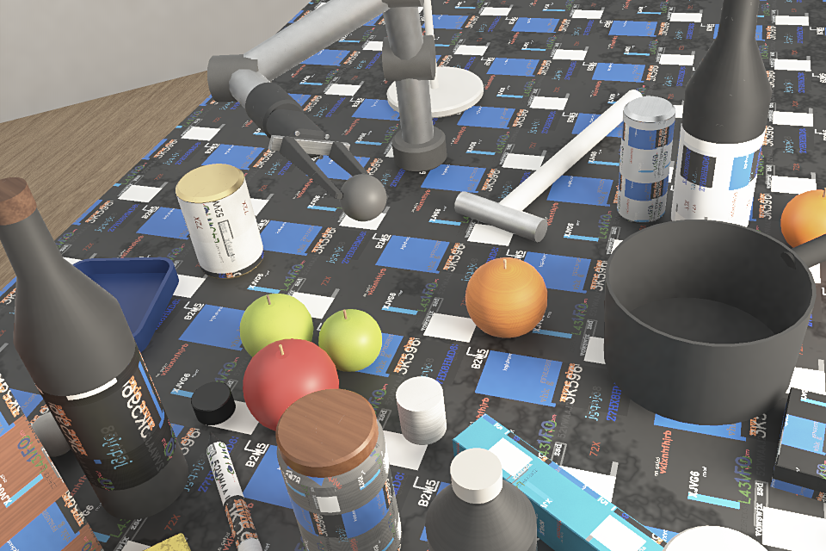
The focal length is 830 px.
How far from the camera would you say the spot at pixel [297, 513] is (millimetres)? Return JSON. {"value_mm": 586}
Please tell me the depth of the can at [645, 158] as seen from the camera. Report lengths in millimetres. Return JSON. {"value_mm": 878}
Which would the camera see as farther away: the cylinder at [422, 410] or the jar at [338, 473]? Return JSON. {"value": "cylinder"}
